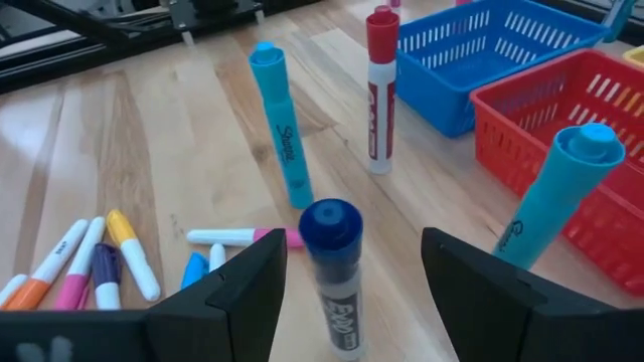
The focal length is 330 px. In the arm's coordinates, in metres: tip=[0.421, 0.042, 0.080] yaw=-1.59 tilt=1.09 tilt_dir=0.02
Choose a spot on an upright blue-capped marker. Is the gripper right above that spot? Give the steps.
Upright blue-capped marker: at (332, 263)
Going straight down, the gripper lands at: (354, 237)
Gap right in the picture ~ -0.007 m
Gap up in the picture ~ -0.014 m
Picture right, in the arm's axes = (cos(yaw), sin(yaw)) = (cos(-1.59), sin(-1.59)) = (-0.019, -1.000)
Picture up, in the arm's axes = (-sin(yaw), cos(yaw)) = (1.000, -0.019)
Move = gap right * picture right + gap up * picture up = -0.007 * (-0.019, -1.000) + (-0.014) * (1.000, -0.019) = (-0.014, 0.007) m
New position = tip + move = (0.421, 0.042) + (-0.014, 0.007) = (0.407, 0.049) m
Distance to move = sqrt((-0.014)**2 + 0.007**2) = 0.016 m
Lined up (within 0.02 m)? 0.016 < 0.02, so yes
